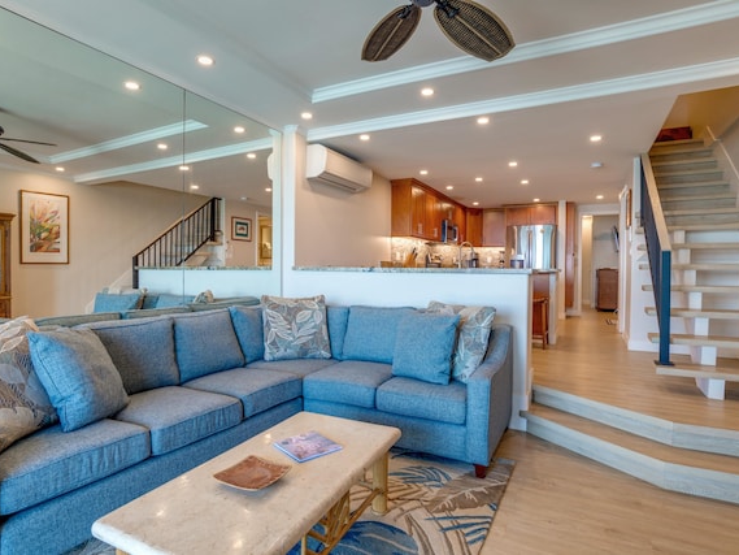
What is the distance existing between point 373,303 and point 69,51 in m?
2.90

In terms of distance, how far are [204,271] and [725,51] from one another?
4262 mm

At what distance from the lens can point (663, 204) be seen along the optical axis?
5.18m

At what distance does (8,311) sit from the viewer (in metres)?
2.54

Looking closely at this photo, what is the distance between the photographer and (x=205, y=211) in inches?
156

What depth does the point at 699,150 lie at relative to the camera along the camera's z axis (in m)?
5.60

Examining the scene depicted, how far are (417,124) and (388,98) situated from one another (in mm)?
483

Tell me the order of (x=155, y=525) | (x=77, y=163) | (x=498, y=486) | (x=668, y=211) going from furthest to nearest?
(x=668, y=211)
(x=77, y=163)
(x=498, y=486)
(x=155, y=525)

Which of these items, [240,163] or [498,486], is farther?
[240,163]

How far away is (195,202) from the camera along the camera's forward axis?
3.85m

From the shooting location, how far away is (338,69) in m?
3.17

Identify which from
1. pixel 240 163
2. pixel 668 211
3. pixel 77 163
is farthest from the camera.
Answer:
pixel 668 211

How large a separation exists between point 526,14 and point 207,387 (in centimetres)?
299

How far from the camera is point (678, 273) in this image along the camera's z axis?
429cm

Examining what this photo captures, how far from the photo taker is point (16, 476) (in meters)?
1.55

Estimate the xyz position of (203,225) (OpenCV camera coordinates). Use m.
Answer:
(-1.56, -0.49, 3.95)

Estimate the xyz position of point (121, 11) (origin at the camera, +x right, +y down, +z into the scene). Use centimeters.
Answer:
(-137, -147, 232)

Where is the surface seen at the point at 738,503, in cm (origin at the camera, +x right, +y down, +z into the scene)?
(201, 123, 236)

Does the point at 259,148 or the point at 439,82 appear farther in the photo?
the point at 259,148

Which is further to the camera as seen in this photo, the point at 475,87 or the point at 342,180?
the point at 342,180

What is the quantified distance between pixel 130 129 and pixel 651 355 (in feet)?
18.6

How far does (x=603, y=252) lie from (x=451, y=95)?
890cm

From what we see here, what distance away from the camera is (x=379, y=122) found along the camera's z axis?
159 inches
